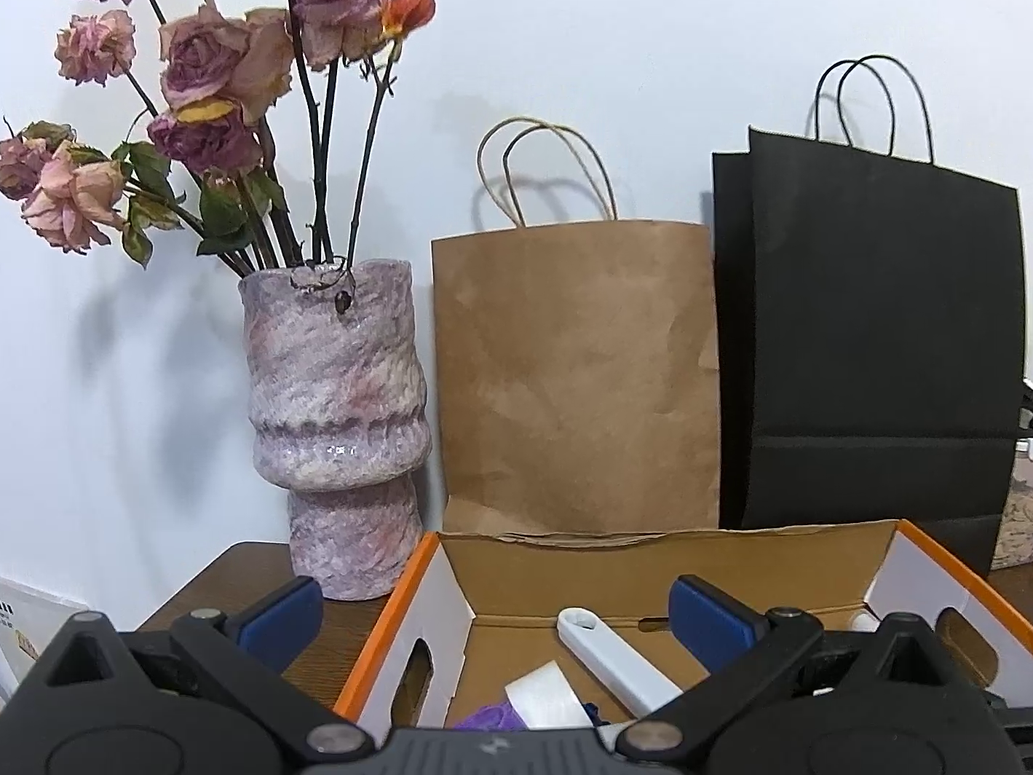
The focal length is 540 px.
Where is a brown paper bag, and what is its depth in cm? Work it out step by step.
Pixel: (579, 349)
Opposite edges: (435, 329), (715, 321)
Size in the image = sqrt((715 - 435)**2 + (329 - 321)**2) = 280 px
Real size ~ 20.7 cm
Depth = focal length * real size / size in the image = 540 * 20.7 / 280 = 39.9 cm
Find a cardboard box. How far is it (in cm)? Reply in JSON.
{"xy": [469, 619], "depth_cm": 34.8}
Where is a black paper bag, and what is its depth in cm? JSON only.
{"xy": [870, 280], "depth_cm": 28.7}
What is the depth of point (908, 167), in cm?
26.1
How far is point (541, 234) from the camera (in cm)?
36.5
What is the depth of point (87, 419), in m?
0.523
